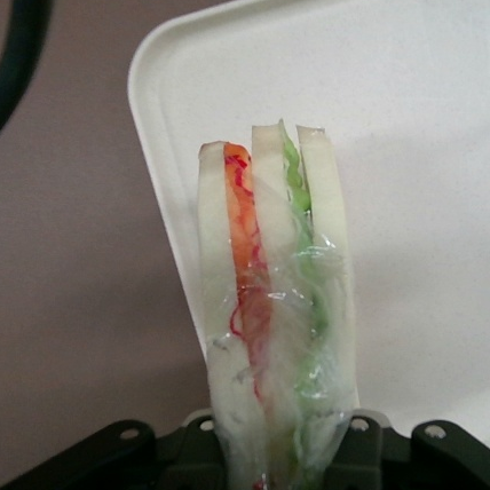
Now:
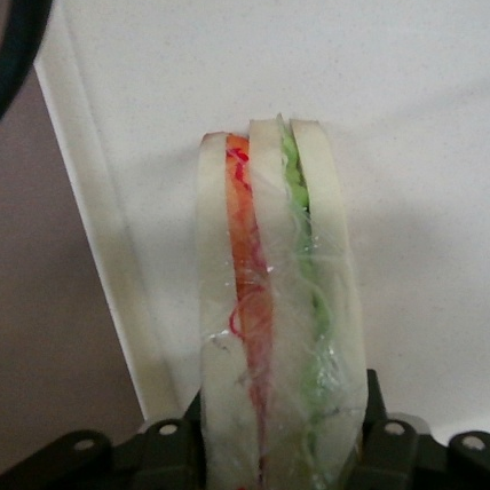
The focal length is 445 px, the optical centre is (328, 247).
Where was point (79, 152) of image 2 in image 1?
[169, 202]
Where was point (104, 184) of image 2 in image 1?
[188, 226]
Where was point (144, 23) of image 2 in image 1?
[220, 102]
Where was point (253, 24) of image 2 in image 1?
[304, 99]
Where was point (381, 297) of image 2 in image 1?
[412, 306]
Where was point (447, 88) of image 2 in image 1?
[456, 139]
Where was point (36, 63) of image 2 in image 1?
[138, 136]
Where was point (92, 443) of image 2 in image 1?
on the gripper
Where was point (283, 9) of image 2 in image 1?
[326, 87]
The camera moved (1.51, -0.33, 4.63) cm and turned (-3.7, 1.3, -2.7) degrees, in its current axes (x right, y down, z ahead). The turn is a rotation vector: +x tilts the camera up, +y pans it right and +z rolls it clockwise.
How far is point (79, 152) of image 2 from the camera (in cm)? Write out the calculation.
Same point in image 1: (169, 202)
Lens distortion: small
Corrected for the turn = (169, 202) rotated by (3.7, -1.3, 2.7) degrees = (159, 164)
Disparity in x = 159 - 79 = 80 px
Pixels from centre = 159 - 328 = -169 px
Depth = (focal length * move right - pixels from centre * move ahead) / disparity = (445 * 1.51 - (-169) * 4.63) / 80 = (671.95 - (-782.47)) / 80 = 1454.42 / 80 = 18.2 cm
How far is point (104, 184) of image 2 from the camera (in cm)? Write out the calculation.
Same point in image 1: (188, 226)
Lens distortion: small
Corrected for the turn = (188, 226) rotated by (3.7, -1.3, 2.7) degrees = (178, 190)
Disparity in x = 178 - 104 = 74 px
Pixels from centre = 178 - 328 = -150 px
Depth = (focal length * move right - pixels from centre * move ahead) / disparity = (445 * 1.51 - (-150) * 4.63) / 74 = (671.95 - (-694.5)) / 74 = 1366.45 / 74 = 18.5 cm
